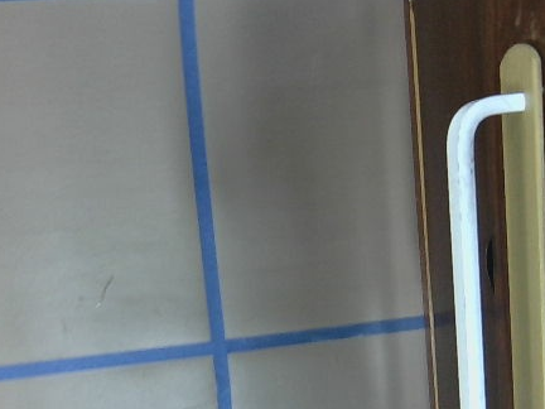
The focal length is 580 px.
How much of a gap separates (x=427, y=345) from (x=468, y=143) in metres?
0.212

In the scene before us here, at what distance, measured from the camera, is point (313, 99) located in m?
0.398

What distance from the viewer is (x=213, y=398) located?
15.77 inches

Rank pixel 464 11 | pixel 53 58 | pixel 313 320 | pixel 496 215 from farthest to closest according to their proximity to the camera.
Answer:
pixel 313 320, pixel 53 58, pixel 464 11, pixel 496 215

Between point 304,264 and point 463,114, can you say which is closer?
point 463,114

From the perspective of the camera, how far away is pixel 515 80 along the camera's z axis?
257mm

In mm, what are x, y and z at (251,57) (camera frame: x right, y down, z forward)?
(-14, -96, 391)

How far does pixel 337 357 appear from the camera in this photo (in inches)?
16.18

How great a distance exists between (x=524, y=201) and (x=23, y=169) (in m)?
0.296

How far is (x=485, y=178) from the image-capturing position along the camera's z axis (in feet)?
0.950

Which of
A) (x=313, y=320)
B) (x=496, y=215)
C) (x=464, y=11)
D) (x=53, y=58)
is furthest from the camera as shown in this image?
(x=313, y=320)

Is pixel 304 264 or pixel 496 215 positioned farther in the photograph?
pixel 304 264

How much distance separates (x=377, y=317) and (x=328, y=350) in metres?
0.042

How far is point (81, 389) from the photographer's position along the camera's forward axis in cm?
38.9

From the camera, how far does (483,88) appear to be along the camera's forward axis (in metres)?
0.295

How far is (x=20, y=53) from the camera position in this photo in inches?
14.67

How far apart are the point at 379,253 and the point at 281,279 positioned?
7.1 centimetres

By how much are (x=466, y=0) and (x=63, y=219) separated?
0.273 meters

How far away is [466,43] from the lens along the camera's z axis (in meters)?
0.318

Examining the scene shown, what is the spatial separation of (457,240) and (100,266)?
9.28 inches

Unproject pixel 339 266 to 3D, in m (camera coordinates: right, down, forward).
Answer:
(0.047, 0.044, 0.407)

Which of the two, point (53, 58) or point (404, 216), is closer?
point (53, 58)

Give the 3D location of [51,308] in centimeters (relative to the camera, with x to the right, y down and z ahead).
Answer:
(-14.7, 6.9, 38.4)
